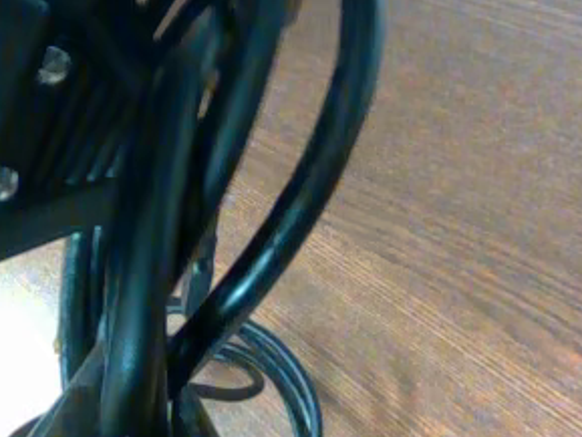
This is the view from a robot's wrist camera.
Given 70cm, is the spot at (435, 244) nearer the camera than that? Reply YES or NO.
YES
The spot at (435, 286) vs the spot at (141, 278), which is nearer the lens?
Should be the spot at (141, 278).
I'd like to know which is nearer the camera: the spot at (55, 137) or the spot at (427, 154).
It's the spot at (55, 137).
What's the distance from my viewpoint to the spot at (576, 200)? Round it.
Roughly 37cm from the viewpoint.
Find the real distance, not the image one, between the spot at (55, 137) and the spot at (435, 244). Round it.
Roughly 29cm.
